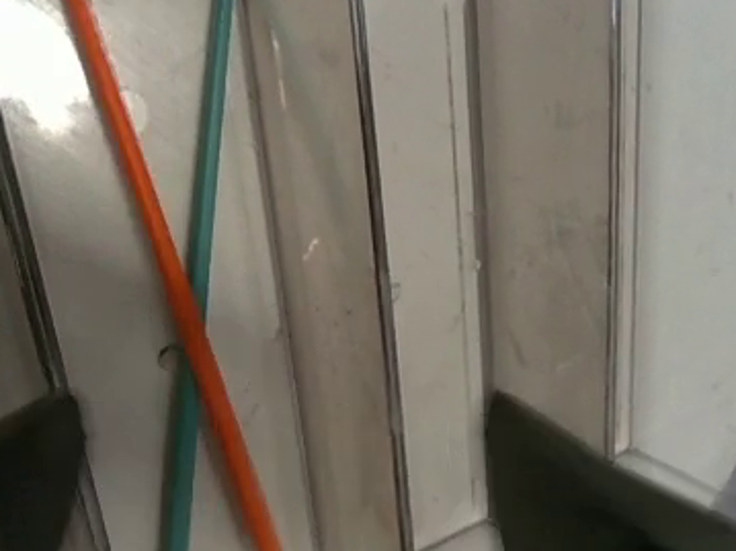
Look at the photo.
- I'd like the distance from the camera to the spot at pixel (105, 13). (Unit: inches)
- About 7.9 in.
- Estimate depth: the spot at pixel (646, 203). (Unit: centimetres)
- About 32.0 cm.
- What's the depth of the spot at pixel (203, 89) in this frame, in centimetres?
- About 22.0 cm.
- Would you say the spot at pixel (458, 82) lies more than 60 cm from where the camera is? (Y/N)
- N.
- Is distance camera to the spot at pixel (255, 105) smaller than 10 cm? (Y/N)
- N.
